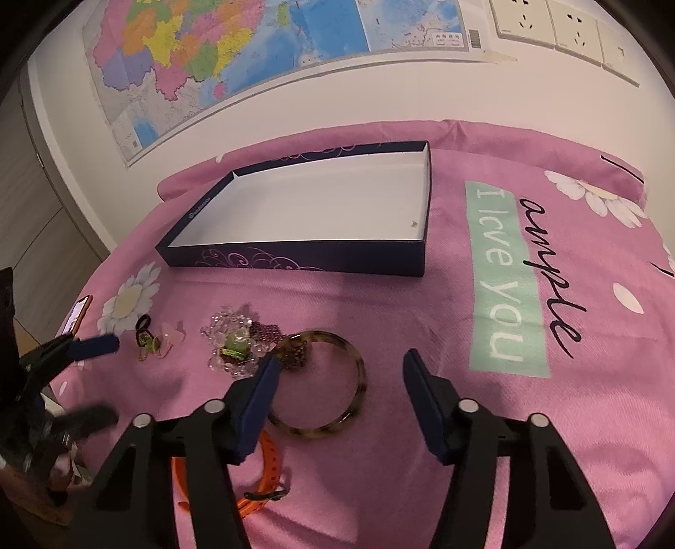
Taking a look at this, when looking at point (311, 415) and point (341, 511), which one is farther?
point (311, 415)

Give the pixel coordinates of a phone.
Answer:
[78,315]

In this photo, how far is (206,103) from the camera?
35.3 cm

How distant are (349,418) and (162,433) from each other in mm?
88

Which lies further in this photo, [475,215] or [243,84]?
[243,84]

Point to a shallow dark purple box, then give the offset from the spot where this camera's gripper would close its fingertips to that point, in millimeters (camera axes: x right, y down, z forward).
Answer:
(295,257), offset (-34, -63, 64)

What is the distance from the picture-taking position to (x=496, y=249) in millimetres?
169

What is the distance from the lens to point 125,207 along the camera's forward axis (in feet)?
2.404

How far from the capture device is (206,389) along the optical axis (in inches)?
5.97

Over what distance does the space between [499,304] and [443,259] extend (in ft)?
0.176

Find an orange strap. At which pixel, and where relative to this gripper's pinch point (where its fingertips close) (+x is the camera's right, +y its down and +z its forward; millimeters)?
(270, 464), offset (-35, 48, -25)

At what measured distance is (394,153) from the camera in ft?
0.900

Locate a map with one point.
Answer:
(252, 55)

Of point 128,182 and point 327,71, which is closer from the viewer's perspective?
point 327,71

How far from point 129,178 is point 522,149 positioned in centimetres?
102.8

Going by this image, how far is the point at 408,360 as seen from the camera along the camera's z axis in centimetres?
10.8

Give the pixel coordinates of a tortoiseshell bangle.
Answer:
(361, 372)

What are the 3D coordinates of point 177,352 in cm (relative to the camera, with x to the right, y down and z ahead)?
(-13.3, 4.9, 18.0)

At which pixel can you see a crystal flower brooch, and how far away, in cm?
[232,346], 15.7 cm

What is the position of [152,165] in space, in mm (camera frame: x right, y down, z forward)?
(-524, -356, 521)

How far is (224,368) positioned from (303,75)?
1.319 ft

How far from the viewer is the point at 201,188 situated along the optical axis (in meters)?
0.427

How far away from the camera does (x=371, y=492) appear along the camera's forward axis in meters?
0.093
